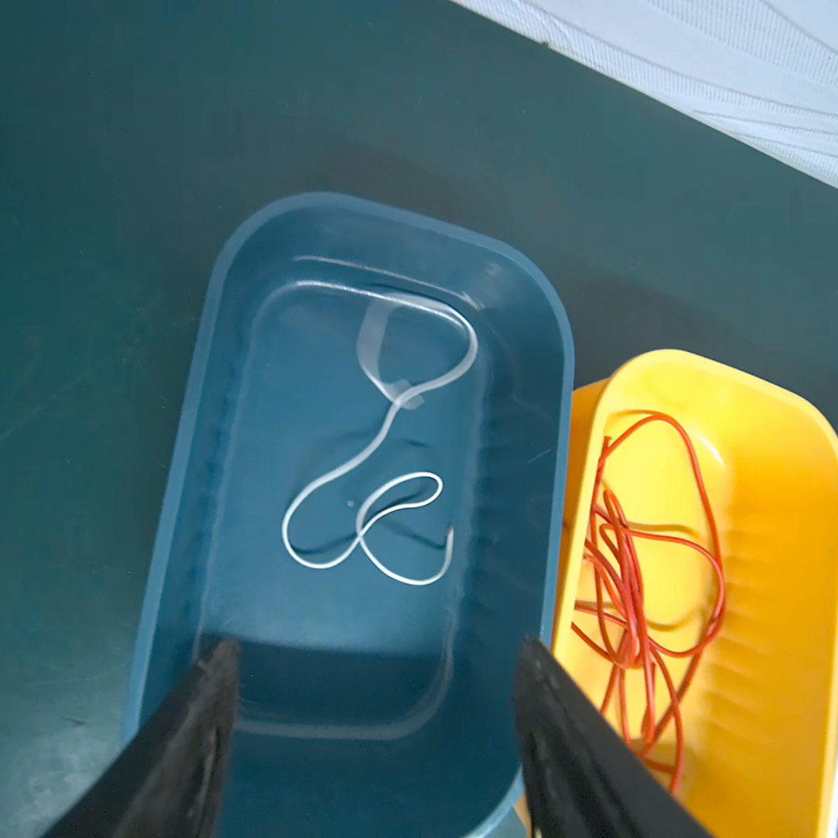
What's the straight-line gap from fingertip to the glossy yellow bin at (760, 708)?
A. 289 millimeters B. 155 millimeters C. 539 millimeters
A. 289 millimeters
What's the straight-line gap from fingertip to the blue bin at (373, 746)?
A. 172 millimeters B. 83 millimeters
A. 172 millimeters
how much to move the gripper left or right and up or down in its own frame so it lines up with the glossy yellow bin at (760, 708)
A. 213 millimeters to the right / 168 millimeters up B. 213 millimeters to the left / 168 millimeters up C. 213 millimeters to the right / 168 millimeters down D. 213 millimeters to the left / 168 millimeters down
C. 213 millimeters to the right / 168 millimeters down
